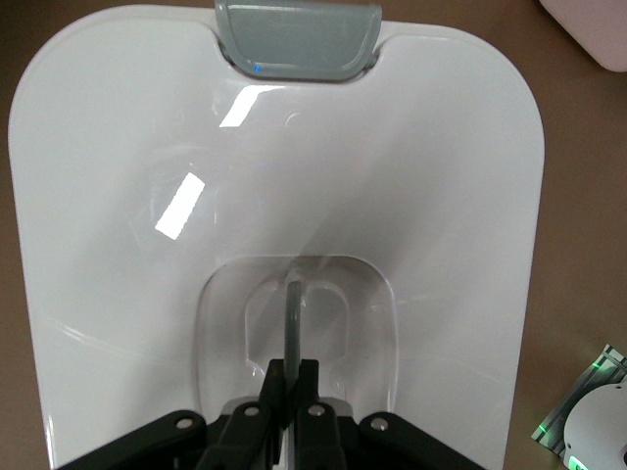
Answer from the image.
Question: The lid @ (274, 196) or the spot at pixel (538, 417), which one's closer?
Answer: The lid @ (274, 196)

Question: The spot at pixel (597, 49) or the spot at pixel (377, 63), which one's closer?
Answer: The spot at pixel (377, 63)

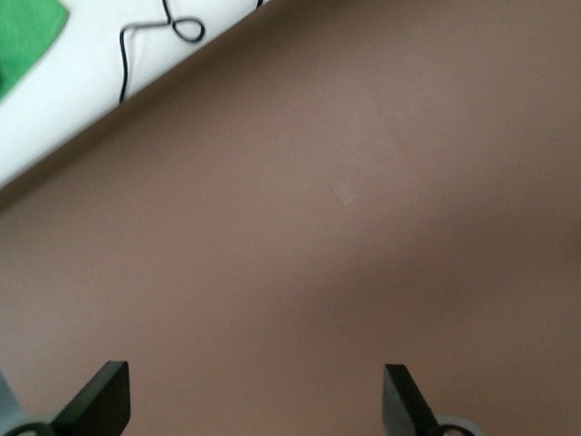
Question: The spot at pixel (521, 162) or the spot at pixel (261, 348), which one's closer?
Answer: The spot at pixel (521, 162)

